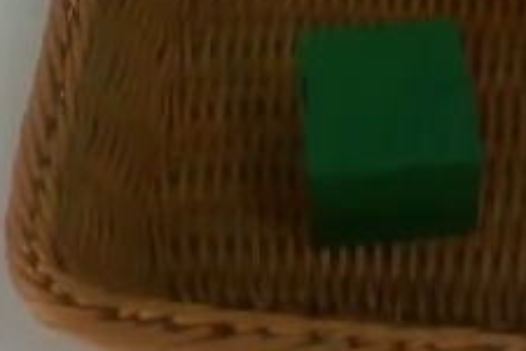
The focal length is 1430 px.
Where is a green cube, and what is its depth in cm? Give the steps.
Pixel: (386, 87)
Edges: (383, 24), (401, 239)
Span in pixels = √((401 − 383)² + (239 − 24)²) = 216 px
Real span ≈ 6.5 cm
Depth = focal length × real span / span in pixels = 1430 × 6.5 / 216 = 43.0 cm
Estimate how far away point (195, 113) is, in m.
0.47
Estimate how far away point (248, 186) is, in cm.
45.1
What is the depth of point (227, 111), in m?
0.47
